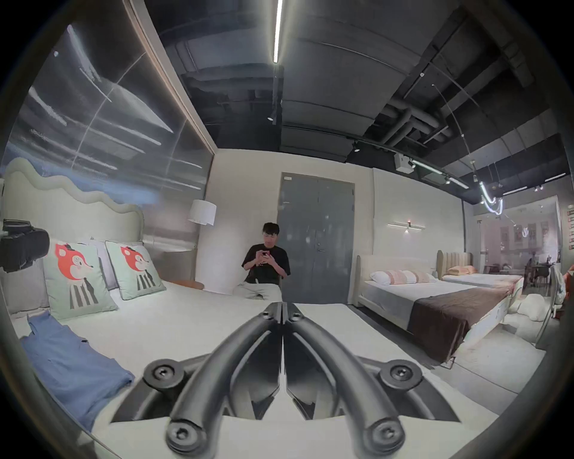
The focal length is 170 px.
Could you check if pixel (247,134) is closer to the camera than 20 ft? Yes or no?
yes
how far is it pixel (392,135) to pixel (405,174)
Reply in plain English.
Close to 3.3 ft.
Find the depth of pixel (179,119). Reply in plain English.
About 5.4 ft.
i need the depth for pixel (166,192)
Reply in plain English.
Somewhere near 5.8 ft.
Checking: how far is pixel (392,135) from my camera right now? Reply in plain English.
9.5 ft from the camera.
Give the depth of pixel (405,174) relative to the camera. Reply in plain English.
It's 10.8 ft away.
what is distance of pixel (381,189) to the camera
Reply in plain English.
About 10.4 ft.
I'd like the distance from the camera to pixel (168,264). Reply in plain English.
Close to 6.2 ft.
